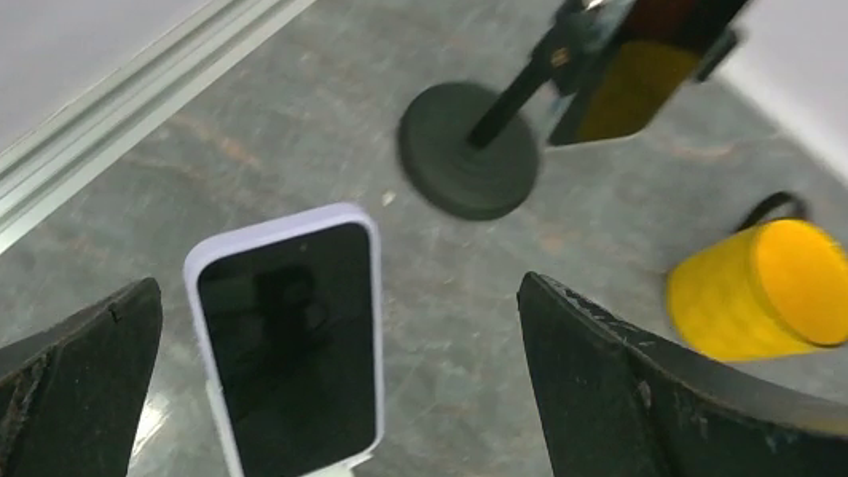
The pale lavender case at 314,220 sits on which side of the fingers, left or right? left
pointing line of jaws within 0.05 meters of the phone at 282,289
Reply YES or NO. NO
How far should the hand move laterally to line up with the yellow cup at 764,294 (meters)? 0.260 meters to the right
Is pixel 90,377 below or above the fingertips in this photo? below
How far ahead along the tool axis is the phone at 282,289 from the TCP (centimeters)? approx. 5.0 centimeters
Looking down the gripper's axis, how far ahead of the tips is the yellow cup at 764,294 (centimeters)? approx. 12.5 centimeters
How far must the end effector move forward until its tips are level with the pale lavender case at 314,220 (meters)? approx. 0.065 meters
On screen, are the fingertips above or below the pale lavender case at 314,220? below
